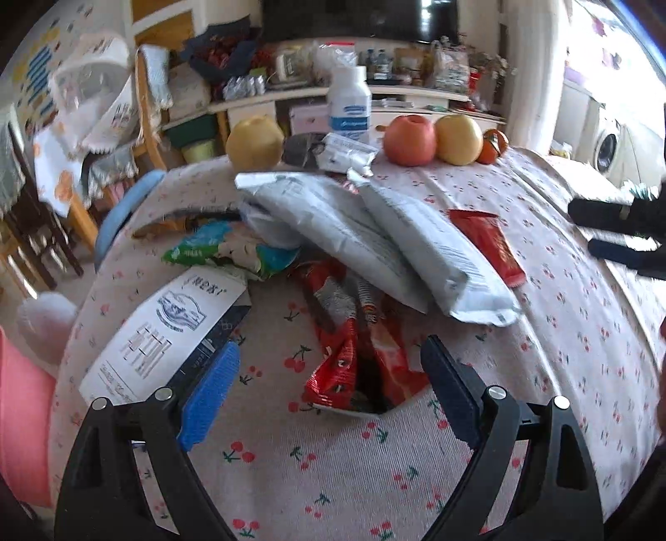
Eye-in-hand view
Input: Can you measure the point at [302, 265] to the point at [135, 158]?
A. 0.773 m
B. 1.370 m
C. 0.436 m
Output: B.
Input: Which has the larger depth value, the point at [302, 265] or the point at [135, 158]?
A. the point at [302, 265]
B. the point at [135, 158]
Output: B.
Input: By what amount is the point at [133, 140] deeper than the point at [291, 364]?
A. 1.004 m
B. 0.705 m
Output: B.
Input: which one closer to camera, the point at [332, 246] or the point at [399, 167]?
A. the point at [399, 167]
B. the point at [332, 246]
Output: B.
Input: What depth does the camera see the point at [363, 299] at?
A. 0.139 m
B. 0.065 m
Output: A.
